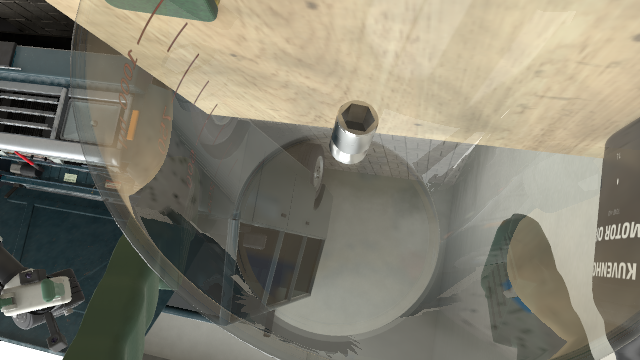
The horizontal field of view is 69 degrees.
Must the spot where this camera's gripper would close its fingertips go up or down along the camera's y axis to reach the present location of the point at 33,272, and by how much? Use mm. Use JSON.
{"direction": "down", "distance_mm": 145}

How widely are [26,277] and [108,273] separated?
858mm

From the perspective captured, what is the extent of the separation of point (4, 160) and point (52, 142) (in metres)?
1.499

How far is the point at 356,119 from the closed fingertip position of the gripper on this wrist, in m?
0.060

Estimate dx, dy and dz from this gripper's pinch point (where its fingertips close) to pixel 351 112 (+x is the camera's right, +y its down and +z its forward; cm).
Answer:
(0.5, -4.7, 3.5)

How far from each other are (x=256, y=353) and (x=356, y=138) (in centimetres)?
668.3

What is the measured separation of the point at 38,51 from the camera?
2.012m

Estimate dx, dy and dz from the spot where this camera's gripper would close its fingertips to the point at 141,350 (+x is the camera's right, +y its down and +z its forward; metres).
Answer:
(-0.051, 0.023, -0.066)

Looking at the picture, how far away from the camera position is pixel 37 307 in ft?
2.682

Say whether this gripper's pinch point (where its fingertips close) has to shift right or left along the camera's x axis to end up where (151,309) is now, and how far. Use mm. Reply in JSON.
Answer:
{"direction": "left", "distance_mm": 53}

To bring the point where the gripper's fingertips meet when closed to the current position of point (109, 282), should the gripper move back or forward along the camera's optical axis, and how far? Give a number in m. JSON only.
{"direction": "back", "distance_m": 0.067}

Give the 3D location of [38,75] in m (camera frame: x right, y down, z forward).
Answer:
(-1.198, -0.445, 1.997)

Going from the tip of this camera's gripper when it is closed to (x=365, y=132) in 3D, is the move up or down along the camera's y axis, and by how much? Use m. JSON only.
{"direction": "up", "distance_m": 0.037}

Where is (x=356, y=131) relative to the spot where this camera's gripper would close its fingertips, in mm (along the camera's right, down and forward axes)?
(6, -37, 23)

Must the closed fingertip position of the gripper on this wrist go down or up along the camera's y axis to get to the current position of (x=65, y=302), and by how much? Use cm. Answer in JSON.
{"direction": "down", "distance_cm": 20.3}

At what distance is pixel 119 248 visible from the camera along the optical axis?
0.120m

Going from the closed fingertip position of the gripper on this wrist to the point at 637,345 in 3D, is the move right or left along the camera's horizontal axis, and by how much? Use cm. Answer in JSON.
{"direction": "right", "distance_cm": 23.4}

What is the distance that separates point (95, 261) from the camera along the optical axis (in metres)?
2.668

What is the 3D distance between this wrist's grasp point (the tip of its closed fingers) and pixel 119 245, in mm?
82

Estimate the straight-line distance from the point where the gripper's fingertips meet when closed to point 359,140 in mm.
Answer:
43
